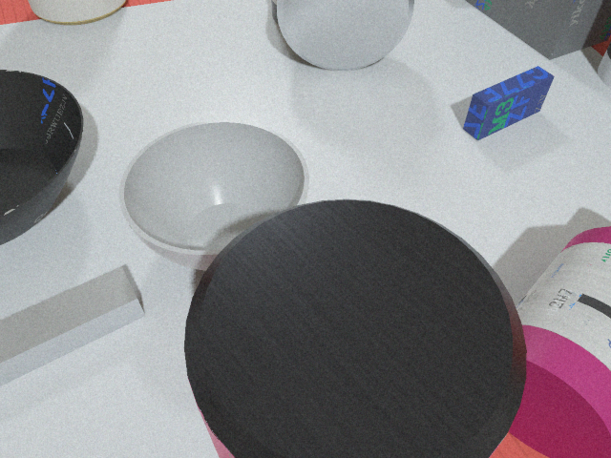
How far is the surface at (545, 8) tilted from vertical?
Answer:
0 degrees
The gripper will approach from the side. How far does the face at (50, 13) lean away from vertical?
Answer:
0 degrees
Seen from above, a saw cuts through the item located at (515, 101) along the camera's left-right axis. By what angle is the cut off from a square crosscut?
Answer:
58 degrees
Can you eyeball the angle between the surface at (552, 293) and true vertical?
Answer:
47 degrees
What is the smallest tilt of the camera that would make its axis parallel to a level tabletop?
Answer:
50 degrees
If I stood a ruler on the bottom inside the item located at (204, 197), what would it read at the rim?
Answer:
37 mm
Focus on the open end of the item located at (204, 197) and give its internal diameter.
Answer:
80 mm
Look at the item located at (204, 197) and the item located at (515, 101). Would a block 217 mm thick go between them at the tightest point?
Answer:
Nope
